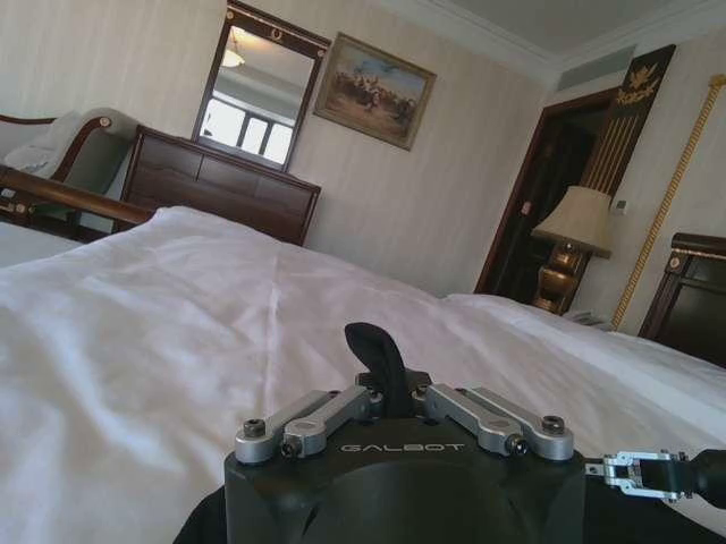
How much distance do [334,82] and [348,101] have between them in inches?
6.75

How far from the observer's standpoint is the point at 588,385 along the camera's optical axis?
2.749ft

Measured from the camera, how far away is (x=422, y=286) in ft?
12.344

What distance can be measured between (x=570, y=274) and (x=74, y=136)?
2805mm

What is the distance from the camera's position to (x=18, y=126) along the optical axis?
2.795 meters

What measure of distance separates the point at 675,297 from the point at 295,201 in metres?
2.166

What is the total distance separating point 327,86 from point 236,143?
78.6cm

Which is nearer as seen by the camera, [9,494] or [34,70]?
[9,494]

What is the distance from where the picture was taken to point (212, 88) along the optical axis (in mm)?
3094

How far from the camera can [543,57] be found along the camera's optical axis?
3573 millimetres

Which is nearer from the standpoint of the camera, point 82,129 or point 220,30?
point 82,129

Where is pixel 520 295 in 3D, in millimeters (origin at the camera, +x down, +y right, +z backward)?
(143, 1263, -3673)

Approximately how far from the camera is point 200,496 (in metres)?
0.224

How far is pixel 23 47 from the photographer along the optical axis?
112.70 inches

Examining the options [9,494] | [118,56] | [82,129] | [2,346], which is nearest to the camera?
[9,494]

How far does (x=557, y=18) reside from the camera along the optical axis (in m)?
3.050

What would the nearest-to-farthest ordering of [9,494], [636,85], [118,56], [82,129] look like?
[9,494], [82,129], [636,85], [118,56]

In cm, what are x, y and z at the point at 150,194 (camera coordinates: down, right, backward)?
(-51.4, -132.8, -273.5)

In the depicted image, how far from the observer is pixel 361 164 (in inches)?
136.42

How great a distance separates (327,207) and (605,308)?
6.696 feet

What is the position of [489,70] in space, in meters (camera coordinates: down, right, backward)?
(-1.644, 0.976, -3.531)

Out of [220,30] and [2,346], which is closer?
[2,346]

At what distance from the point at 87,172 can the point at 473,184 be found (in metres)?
2.746
